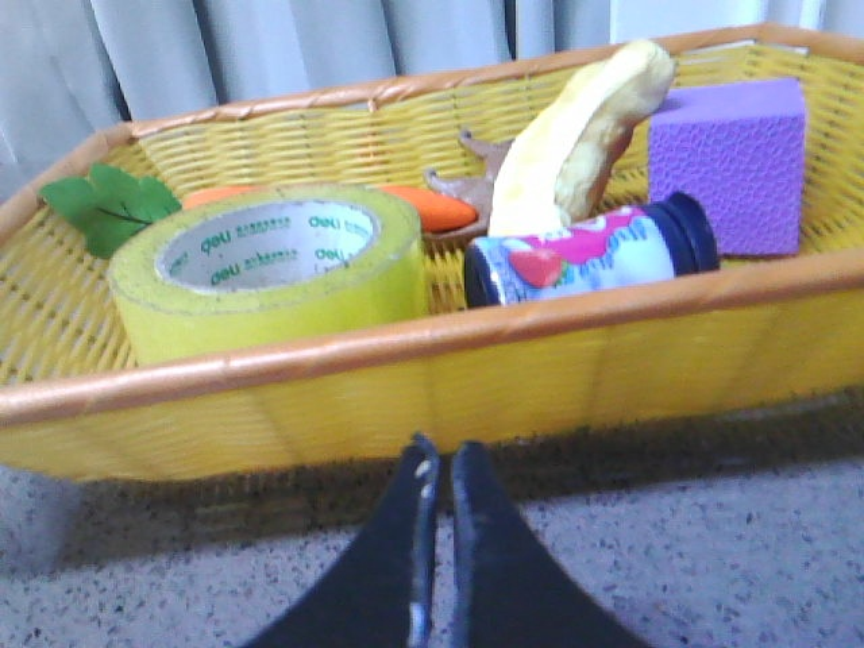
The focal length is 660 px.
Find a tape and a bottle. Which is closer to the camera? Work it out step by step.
Tape: at (280, 263), depth ≈ 29.0 cm
Bottle: at (637, 243), depth ≈ 21.9 cm
Depths: 21.9 < 29.0
Closer to the camera: bottle
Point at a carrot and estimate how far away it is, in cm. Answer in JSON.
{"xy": [442, 212], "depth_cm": 32.6}
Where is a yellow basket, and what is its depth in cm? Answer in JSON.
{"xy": [748, 334], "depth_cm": 16.5}
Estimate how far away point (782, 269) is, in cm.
15.2
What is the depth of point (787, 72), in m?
0.356
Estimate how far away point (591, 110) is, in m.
0.290
